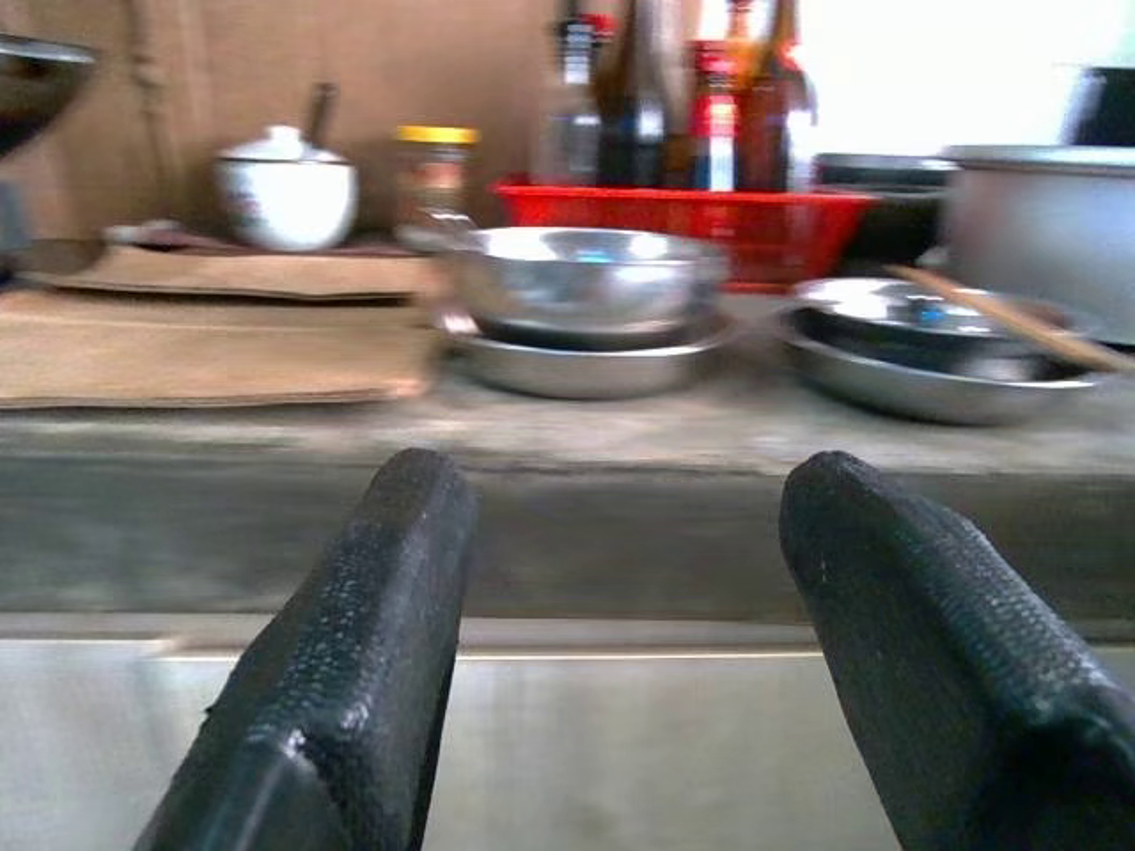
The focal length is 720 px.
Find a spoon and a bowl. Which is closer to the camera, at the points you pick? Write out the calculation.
Spoon: pixel (1073, 350), depth ≈ 27.6 cm
Bowl: pixel (554, 288), depth ≈ 32.5 cm
Comparison: 27.6 < 32.5
Answer: spoon
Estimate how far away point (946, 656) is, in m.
0.062
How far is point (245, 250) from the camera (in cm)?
65.8
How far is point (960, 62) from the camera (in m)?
0.741
